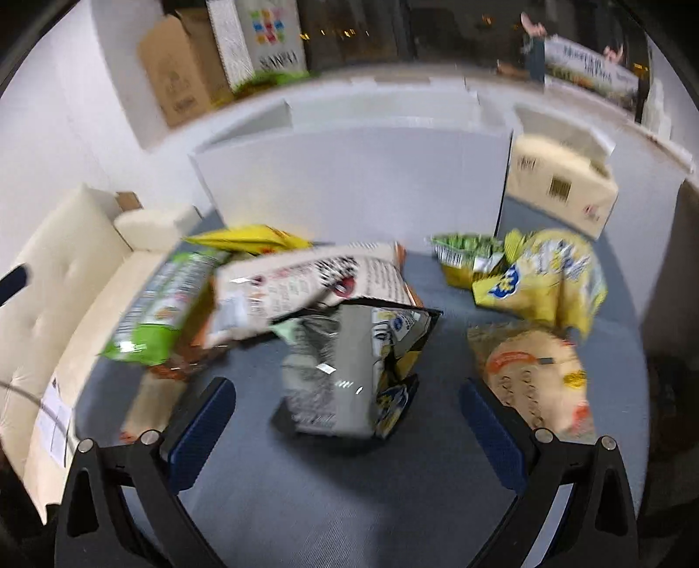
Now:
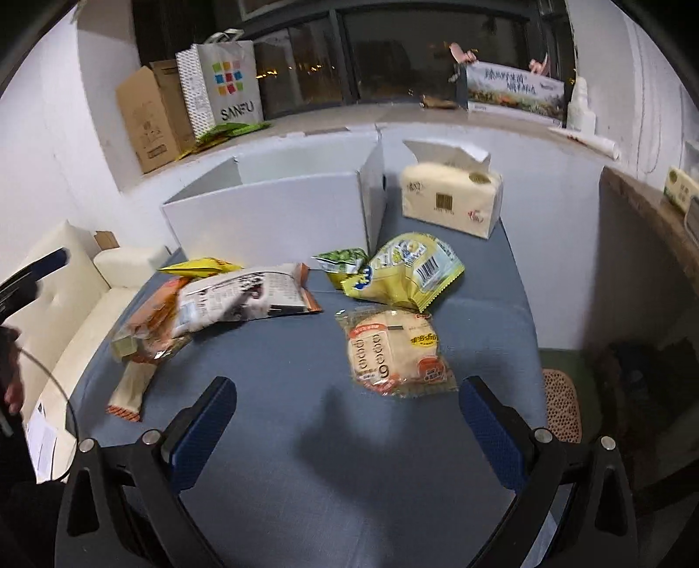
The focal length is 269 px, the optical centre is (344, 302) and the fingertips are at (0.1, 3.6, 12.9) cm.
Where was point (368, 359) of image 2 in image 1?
[520, 407]
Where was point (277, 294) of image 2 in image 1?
[378, 294]
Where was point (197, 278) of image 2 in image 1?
[244, 254]
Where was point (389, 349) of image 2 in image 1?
[542, 393]
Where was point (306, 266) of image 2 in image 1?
[401, 246]
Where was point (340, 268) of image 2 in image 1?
[464, 259]
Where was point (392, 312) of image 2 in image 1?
[536, 334]
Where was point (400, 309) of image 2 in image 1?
[543, 330]
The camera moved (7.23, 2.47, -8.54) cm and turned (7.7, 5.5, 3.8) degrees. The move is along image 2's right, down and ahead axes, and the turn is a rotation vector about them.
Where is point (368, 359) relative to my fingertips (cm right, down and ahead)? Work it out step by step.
Match in image 1: (520, 407)
Lens distortion: too large to triangulate
Depth ≈ 20.6 cm
Right of the camera = (x - centre x) × depth / focal length = (368 - 344) × 20.6 / 269 = 1.8 cm
Down from the camera = (y - centre y) × depth / focal length = (359 - 302) × 20.6 / 269 = 4.4 cm
Offset = (right, down, depth) - fingertips = (1.8, 4.4, 20.6) - (0.1, 3.6, 12.9) = (1.7, 0.8, 7.7) cm
Between the fingers? no
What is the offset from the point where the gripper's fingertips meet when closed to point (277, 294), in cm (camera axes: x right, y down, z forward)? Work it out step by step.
Match in image 1: (378, 294)
Lens distortion: small
Corrected for the turn = (378, 294) rotated by (-7.7, -5.5, -3.8) degrees = (353, 329)
Disparity in x = 353 - 277 = 76 px
Pixels from centre = 353 - 344 = 9 px
Depth = (focal length × move right - pixels from centre × move ahead) / disparity = (269 × 7.23 - 9 × (-8.54)) / 76 = (1944.87 - (-76.86)) / 76 = 2021.73 / 76 = 26.6 cm
Right of the camera ≈ -6.8 cm
Down from the camera ≈ -0.8 cm
Offset = (right, down, depth) - fingertips = (-6.8, -0.8, 26.6) - (0.1, 3.6, 12.9) = (-6.9, -4.4, 13.7) cm
Between the fingers? no
